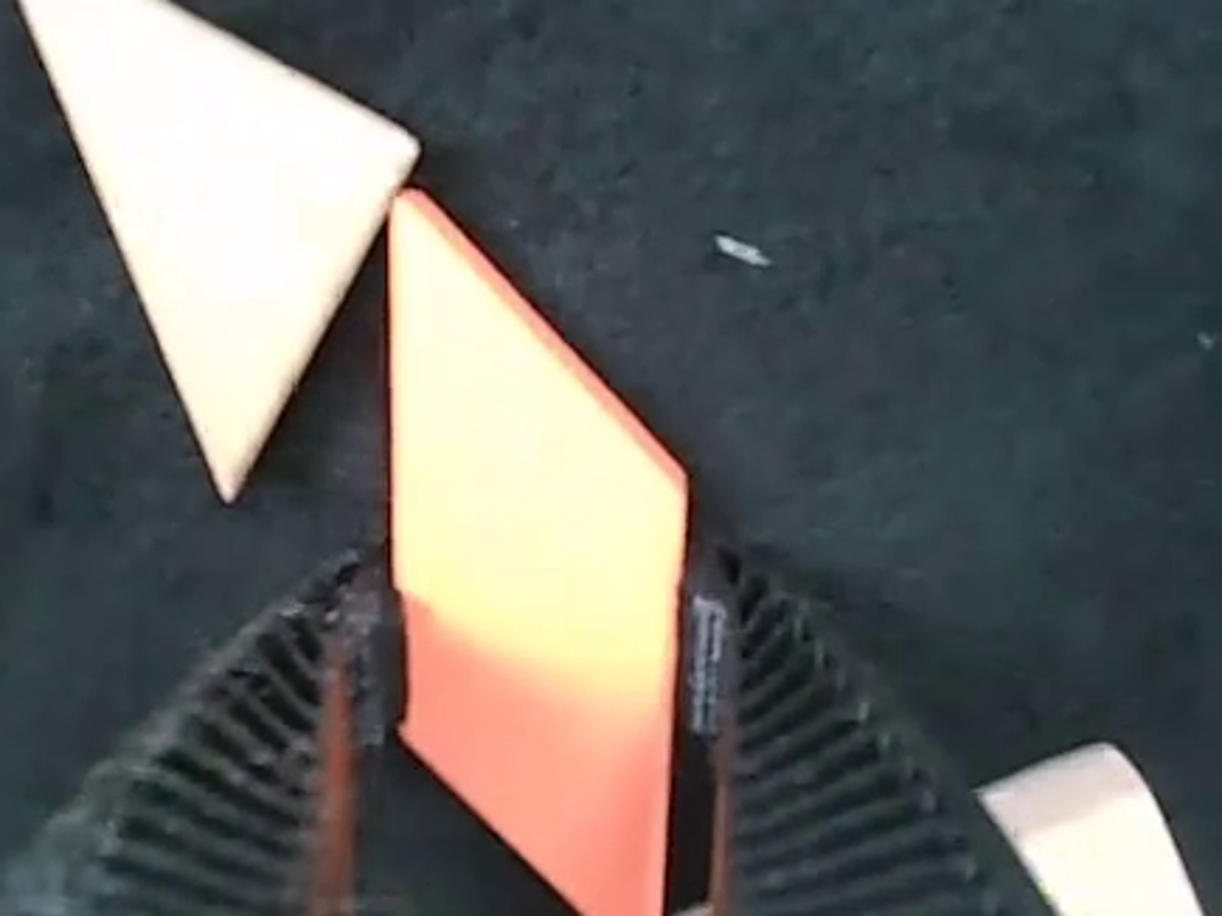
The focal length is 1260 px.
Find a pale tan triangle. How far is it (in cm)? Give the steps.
Position in the image: (217, 181)
Edge pixels: (101, 209), (356, 104)
Size in pixels = sqrt((356 - 101)^2 + (209 - 104)^2) = 276 px
Physical size ≈ 2.3 cm
Depth = focal length * physical size / size in pixels = 1260 * 2.3 / 276 = 10.5 cm
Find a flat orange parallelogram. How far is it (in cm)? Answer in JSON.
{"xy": [535, 434], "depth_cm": 11.4}
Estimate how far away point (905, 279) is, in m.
0.114
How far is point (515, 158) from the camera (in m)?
0.110
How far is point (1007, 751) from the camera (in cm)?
12.8
